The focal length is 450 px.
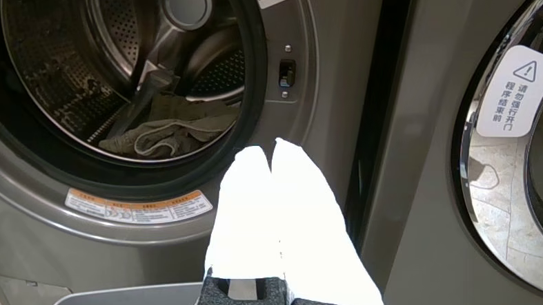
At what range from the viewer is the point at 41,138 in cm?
70.6

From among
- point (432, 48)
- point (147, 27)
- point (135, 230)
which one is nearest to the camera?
point (432, 48)

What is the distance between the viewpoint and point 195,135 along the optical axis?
2.597 ft

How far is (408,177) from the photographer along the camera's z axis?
0.596 m

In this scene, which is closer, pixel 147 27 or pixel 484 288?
pixel 484 288

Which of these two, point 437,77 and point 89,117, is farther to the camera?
point 89,117

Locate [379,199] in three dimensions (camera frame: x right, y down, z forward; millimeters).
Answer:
(148, 66, 634)

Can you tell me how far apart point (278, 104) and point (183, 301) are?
32.3 cm

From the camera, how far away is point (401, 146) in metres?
0.579

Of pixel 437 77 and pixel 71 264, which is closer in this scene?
pixel 437 77

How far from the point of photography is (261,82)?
59.4cm

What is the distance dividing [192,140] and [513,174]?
49.3 centimetres

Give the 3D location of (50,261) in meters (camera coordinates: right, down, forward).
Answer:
(-0.401, 0.198, 0.764)

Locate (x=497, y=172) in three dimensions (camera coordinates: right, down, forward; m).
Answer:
(0.265, 0.024, 0.550)

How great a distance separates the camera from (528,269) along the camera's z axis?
61.7 centimetres

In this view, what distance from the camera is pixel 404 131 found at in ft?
1.864

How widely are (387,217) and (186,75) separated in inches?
26.96

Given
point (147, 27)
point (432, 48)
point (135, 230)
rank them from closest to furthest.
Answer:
point (432, 48), point (135, 230), point (147, 27)

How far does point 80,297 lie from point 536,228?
617 millimetres

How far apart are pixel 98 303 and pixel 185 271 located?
0.527 ft

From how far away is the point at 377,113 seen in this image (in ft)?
2.051

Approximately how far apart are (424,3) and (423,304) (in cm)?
45.3

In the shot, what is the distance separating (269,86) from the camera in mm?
600
